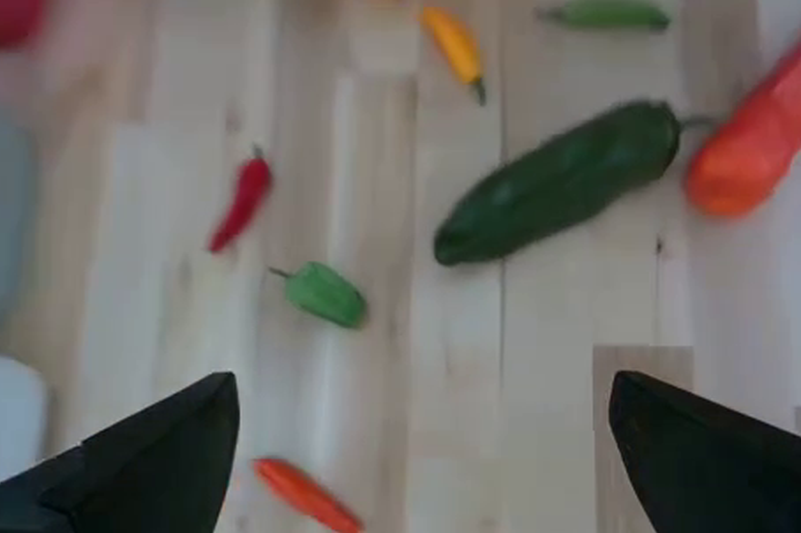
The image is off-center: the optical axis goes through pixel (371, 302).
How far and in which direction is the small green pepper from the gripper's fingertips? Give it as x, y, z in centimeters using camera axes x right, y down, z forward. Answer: (-3.3, -2.2, 16.1)
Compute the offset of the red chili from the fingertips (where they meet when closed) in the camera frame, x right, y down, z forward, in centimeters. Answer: (-7.7, -7.5, 18.7)
